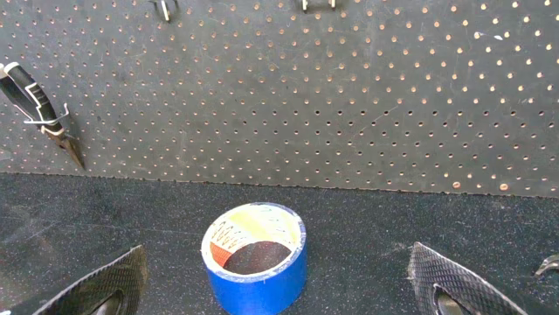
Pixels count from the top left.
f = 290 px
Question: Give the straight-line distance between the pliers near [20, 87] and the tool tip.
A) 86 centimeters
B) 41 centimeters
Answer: B)

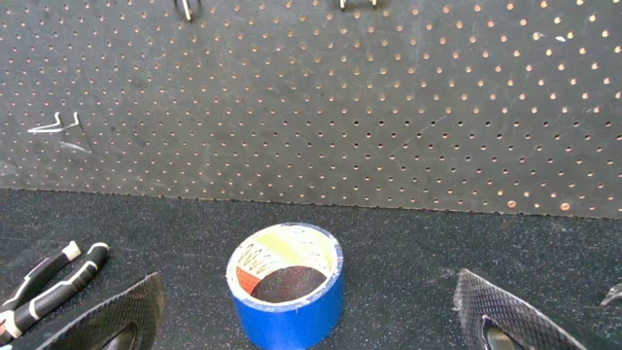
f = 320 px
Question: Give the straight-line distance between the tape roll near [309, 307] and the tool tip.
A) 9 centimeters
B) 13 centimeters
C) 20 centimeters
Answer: B)

